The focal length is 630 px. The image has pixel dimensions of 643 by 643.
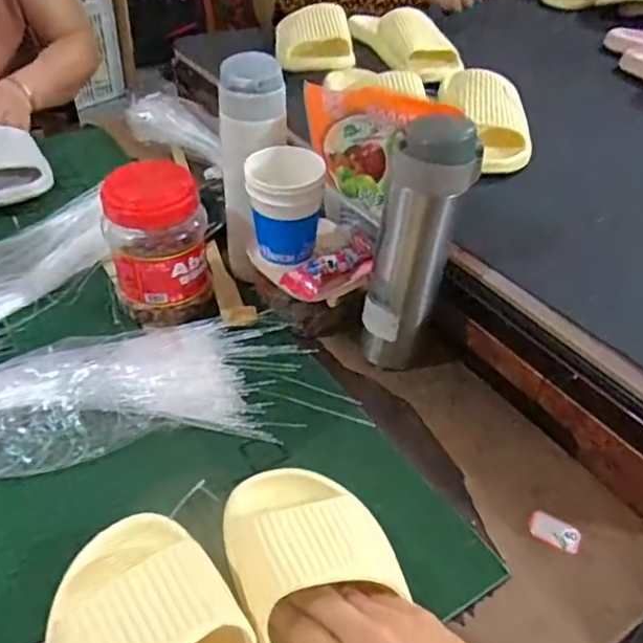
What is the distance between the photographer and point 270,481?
457 millimetres

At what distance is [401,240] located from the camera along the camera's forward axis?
52.8cm

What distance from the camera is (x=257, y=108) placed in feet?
1.90

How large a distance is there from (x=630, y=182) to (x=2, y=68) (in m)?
1.07

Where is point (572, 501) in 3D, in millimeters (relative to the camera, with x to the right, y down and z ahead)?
(198, 142, 493)

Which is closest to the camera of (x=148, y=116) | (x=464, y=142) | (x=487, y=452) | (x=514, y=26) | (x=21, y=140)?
(x=464, y=142)

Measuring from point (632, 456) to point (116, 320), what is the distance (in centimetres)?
49.0

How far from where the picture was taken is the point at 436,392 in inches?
22.62

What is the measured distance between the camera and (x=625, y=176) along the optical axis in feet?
3.42

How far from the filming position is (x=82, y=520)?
489 millimetres

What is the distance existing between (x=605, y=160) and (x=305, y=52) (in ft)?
1.82

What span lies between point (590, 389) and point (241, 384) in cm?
28.3

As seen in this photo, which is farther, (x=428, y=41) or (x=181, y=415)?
(x=428, y=41)

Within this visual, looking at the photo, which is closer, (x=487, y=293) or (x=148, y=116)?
(x=487, y=293)

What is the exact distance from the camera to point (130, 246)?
59.3 centimetres

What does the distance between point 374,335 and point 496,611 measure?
0.26m

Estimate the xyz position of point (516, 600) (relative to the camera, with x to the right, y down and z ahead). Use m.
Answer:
(0.134, 0.192, 0.428)

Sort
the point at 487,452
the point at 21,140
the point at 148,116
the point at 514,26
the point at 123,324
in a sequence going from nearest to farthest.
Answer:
the point at 487,452
the point at 123,324
the point at 21,140
the point at 148,116
the point at 514,26

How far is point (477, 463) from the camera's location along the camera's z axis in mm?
517

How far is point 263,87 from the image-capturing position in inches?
22.46

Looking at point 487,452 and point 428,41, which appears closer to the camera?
point 487,452

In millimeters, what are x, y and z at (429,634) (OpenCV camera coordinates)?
(60, 173, 346)

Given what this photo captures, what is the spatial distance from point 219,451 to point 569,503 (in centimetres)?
28.2
